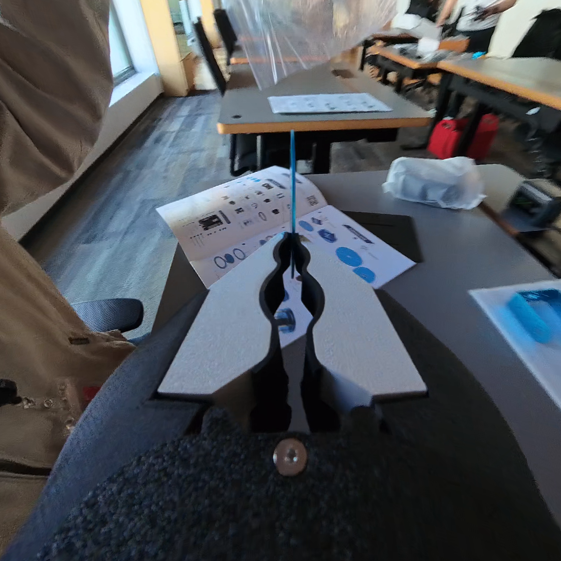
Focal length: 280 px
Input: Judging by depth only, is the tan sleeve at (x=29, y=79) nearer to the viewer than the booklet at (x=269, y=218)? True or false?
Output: true
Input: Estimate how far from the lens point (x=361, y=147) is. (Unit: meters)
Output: 2.627 meters
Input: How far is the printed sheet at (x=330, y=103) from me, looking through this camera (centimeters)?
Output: 105.6 centimeters
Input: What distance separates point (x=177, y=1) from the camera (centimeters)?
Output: 389.1 centimeters
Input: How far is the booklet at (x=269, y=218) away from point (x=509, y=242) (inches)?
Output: 16.3 inches
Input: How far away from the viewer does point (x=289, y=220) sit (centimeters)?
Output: 50.8 centimeters
